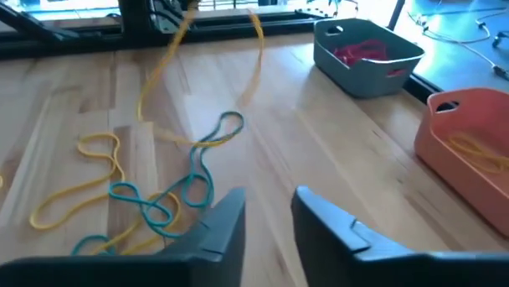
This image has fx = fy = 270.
left/right distance from the fingertips to the orange basket near [461, 143]
In cm, please. Write numbers in words. Answer: twenty-three centimetres right
What lateral offset separates the teal basket near [368, 80] from the gripper's fingertips? In cm, please. Write numbers in words. Answer: fifteen centimetres right
Quick check: fingertips to the orange basket near [461, 143], along the approach axis, how far? In cm, please. Write numbers in words. Answer: nineteen centimetres
After going 20 centimetres forward, am I still short of the teal basket near [368, 80]? Answer: yes
